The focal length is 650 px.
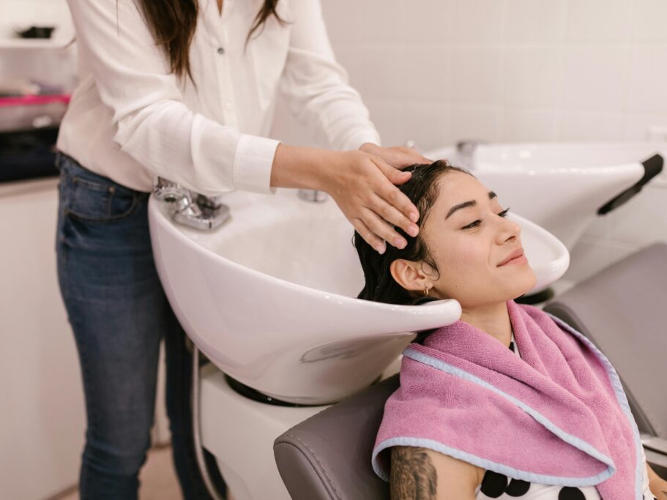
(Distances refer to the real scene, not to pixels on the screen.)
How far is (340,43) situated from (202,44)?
103 cm

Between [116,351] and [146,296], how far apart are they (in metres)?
0.12

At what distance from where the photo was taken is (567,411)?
892 millimetres

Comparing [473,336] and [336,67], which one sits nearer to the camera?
[473,336]

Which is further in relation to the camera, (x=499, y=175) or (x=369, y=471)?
(x=499, y=175)

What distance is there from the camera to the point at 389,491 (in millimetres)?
926

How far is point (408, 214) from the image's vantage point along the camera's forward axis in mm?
874

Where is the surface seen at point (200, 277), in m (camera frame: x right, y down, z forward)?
(-0.20, 0.04, 0.97)

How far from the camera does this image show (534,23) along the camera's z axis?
171 cm

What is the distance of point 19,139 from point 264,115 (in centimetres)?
101

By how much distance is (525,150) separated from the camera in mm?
1740

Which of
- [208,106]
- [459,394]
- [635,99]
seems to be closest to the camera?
[459,394]

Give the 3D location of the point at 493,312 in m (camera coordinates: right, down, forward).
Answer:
(0.25, 0.10, 1.00)

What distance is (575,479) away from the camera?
33.8 inches

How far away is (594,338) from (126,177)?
0.94m

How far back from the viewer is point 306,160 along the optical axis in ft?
3.22

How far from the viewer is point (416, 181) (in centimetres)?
96

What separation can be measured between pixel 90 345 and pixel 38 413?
2.74ft

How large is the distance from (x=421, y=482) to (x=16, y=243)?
1.48 meters

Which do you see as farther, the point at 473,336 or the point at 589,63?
the point at 589,63

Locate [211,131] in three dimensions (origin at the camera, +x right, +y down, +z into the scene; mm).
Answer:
(-191, -187, 1031)

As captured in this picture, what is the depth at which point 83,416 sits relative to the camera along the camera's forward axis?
82.5 inches

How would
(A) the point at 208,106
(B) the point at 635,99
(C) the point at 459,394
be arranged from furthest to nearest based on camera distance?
1. (B) the point at 635,99
2. (A) the point at 208,106
3. (C) the point at 459,394
